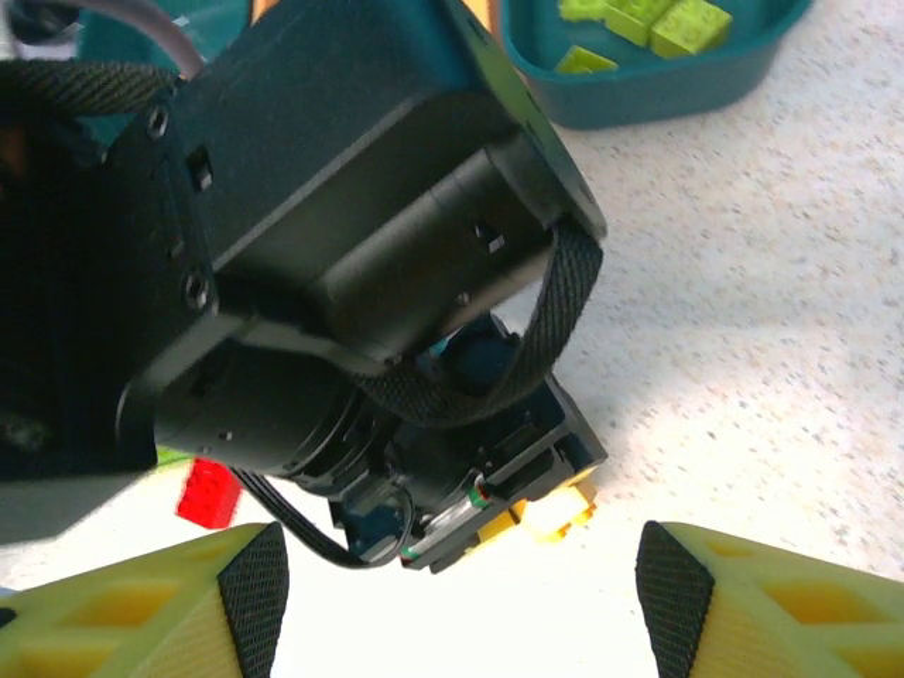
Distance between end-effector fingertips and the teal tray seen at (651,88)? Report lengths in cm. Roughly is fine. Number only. 29
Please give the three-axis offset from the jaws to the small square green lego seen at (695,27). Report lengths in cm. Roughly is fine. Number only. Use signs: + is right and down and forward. +14, -10, +31
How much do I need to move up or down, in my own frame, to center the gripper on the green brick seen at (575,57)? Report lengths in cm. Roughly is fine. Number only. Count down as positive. -8
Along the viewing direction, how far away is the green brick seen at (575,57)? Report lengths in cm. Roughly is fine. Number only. 35
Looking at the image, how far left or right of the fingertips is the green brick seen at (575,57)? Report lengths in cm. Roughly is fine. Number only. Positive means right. +7
